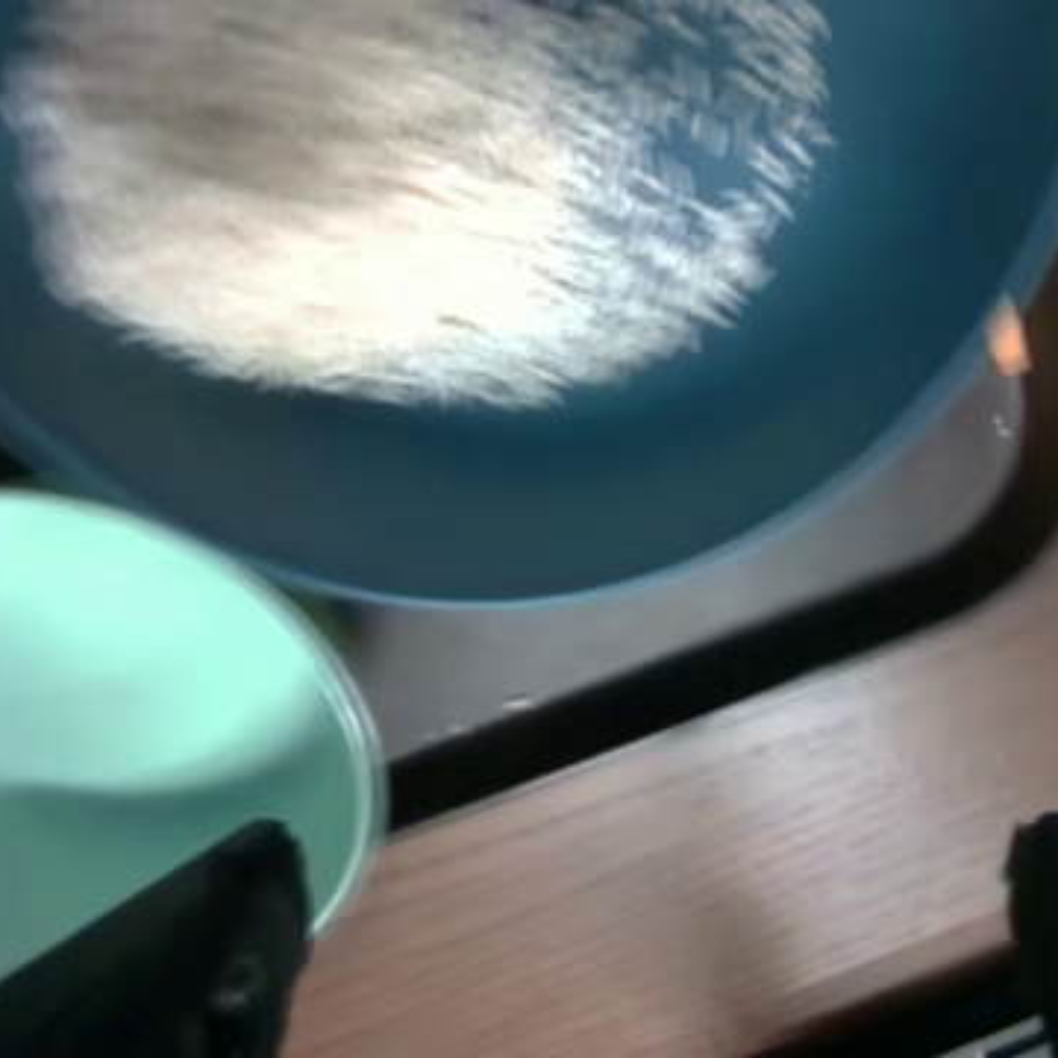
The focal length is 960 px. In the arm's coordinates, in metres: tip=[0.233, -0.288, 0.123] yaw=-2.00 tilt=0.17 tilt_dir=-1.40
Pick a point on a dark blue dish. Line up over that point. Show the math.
Dark blue dish: pixel (392, 504)
Spot straight below the gripper: (574, 515)
Error right in the picture ≈ -0.035 m
Error up in the picture ≈ 0.005 m
Picture right, in the arm's axes = (cos(yaw), sin(yaw)) = (cos(-2.00), sin(-2.00)) = (-0.416, -0.909)
Picture up, in the arm's axes = (-sin(yaw), cos(yaw)) = (0.909, -0.416)
Move = error right × picture right + error up × picture up = -0.035 × (-0.416, -0.909) + 0.005 × (0.909, -0.416) = (0.019, 0.030) m
Target = tip + move = (0.233, -0.288) + (0.019, 0.030) = (0.252, -0.258) m
Distance to move = √(0.019² + 0.030²) = 0.036 m
Lined up to begin with (within 0.02 m)? 0.036 ≥ 0.02, so no
